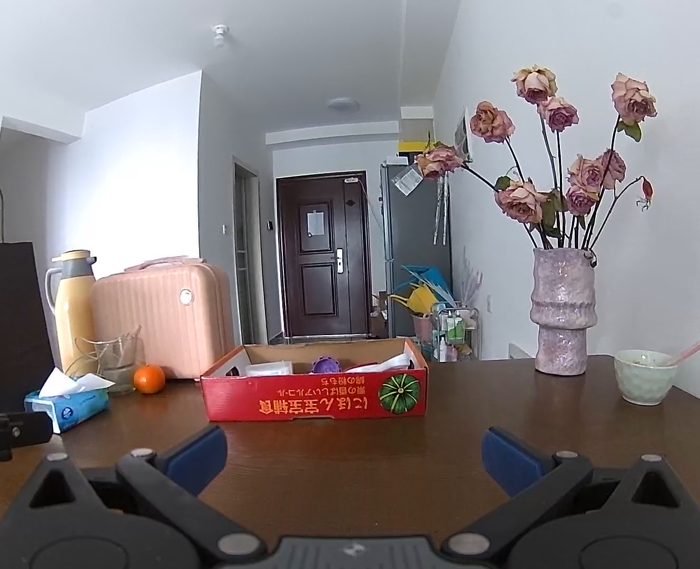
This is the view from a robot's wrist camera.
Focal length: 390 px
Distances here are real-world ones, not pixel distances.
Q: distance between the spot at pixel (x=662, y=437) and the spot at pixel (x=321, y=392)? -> 0.47 m.
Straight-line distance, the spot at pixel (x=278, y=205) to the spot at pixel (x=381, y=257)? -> 1.50 m.
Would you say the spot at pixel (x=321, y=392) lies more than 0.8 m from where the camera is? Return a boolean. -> False
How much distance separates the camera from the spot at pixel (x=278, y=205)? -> 5.03 m.
